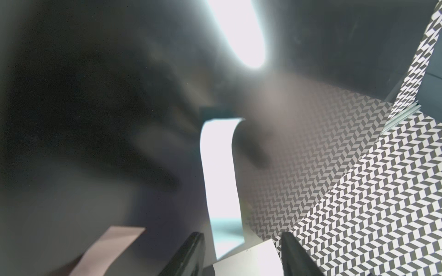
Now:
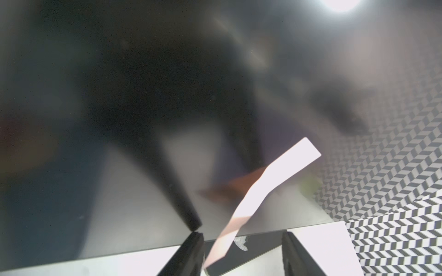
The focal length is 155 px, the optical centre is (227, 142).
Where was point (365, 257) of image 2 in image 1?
hidden
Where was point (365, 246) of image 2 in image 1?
hidden
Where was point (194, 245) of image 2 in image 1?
on the gripper
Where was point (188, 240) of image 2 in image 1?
on the gripper
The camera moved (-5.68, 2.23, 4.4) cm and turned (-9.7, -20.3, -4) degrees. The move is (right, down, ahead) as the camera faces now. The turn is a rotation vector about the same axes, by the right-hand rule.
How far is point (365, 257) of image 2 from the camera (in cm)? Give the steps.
In image 1: hidden, so can't triangulate
Depth ≈ 60.9 cm
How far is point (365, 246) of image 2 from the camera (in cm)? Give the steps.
In image 1: hidden, so can't triangulate
Depth ≈ 62.2 cm
